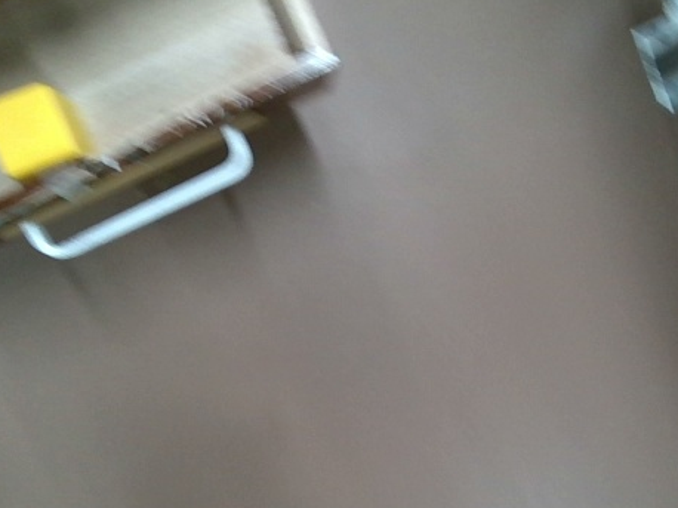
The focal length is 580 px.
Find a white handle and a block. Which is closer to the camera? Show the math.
White handle: at (236, 168), depth ≈ 42.0 cm
Block: at (34, 132), depth ≈ 36.3 cm
Compare the depths: 36.3 < 42.0
Closer: block
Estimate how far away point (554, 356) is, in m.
0.613
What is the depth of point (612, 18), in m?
0.578
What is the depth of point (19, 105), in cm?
36.1
